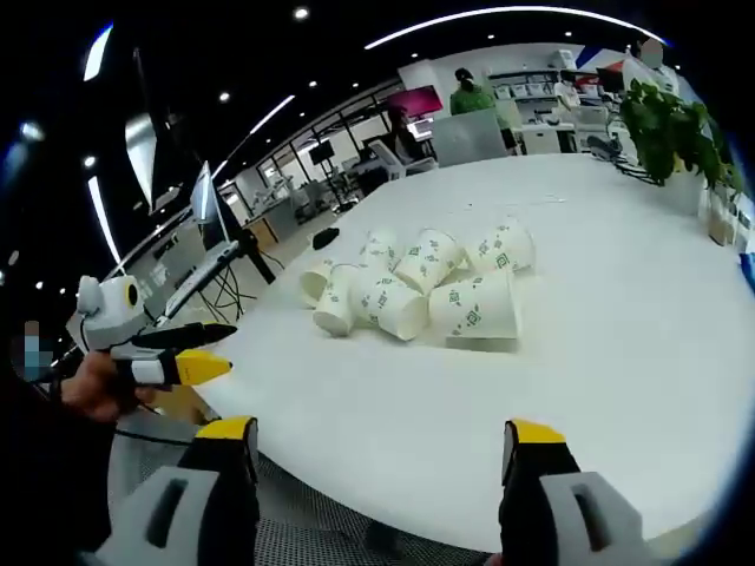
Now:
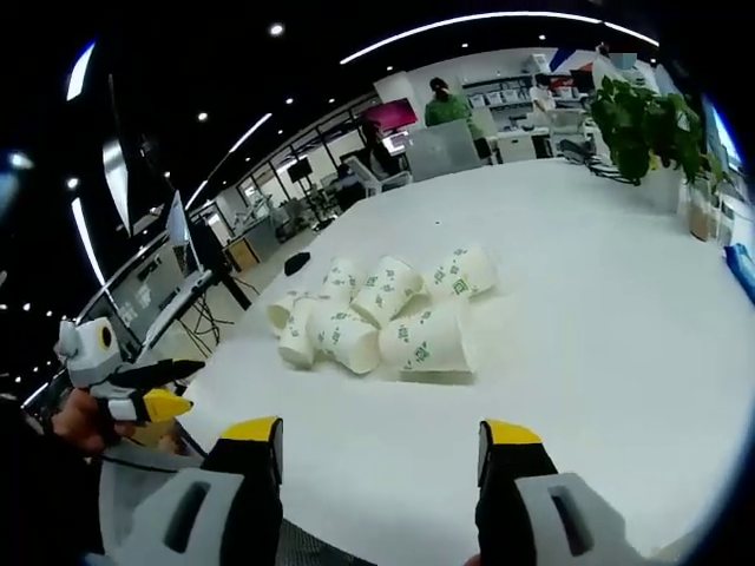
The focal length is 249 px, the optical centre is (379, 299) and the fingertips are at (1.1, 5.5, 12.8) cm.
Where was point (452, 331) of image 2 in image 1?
[505, 297]
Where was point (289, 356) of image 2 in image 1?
[325, 323]
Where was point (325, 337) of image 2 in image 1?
[369, 302]
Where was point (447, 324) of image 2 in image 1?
[499, 290]
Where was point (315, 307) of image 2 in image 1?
[356, 273]
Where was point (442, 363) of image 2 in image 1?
[491, 330]
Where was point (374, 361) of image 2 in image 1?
[419, 327]
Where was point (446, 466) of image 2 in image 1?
[495, 434]
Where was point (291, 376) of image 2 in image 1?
[328, 343]
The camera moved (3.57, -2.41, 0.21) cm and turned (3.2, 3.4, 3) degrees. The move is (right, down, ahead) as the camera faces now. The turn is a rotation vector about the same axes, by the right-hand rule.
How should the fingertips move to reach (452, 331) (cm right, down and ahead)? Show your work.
Same point in image 1: (505, 297)
Lens distortion: too large to triangulate
Depth ≈ 20.1 cm
Right of the camera ≈ 6.2 cm
Down from the camera ≈ 2.7 cm
Offset = (right, down, depth) − fingertips = (6.2, 2.7, 20.1) − (1.1, 5.5, 12.8) = (5.1, -2.8, 7.3) cm
If I closed now, would that point be between the fingertips? no
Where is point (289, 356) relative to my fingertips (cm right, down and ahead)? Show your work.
Same point in image 1: (325, 323)
Lens distortion: too large to triangulate
Depth ≈ 32.0 cm
Right of the camera ≈ -12.3 cm
Down from the camera ≈ 7.9 cm
Offset = (right, down, depth) − fingertips = (-12.3, 7.9, 32.0) − (1.1, 5.5, 12.8) = (-13.4, 2.4, 19.2) cm
If I closed now, would that point be between the fingertips? no
